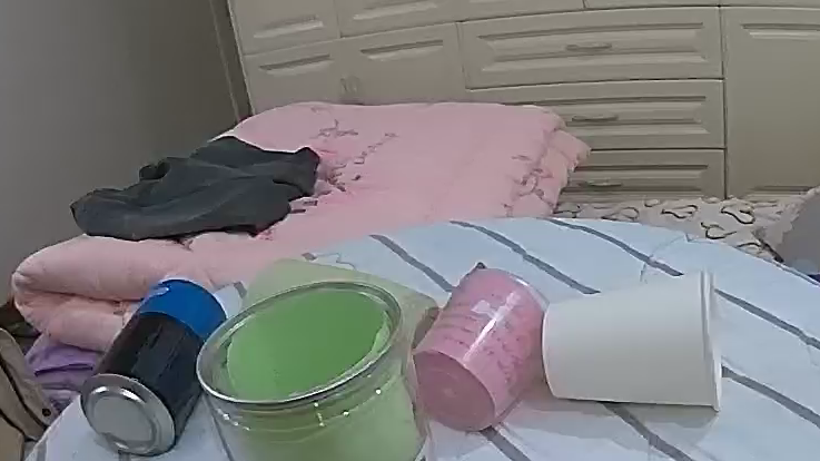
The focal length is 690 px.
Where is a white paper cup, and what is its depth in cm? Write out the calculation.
Position in the image: (632, 356)
Opposite edges: (631, 286), (631, 403)
Span in the image = 403 - 286 = 117 px
Real span ~ 5.8 cm
Distance from the camera = focal length * real span / span in the image = 690 * 5.8 / 117 = 34.2 cm
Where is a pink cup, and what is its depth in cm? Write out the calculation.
Position in the image: (482, 357)
Opposite edges: (434, 322), (533, 385)
Span in the image = sqrt((533 - 434)**2 + (385 - 322)**2) = 117 px
Real span ~ 6.3 cm
Distance from the camera = focal length * real span / span in the image = 690 * 6.3 / 117 = 37.2 cm
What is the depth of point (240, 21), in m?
2.150
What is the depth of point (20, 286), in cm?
115.7
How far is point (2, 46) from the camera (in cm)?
215.2
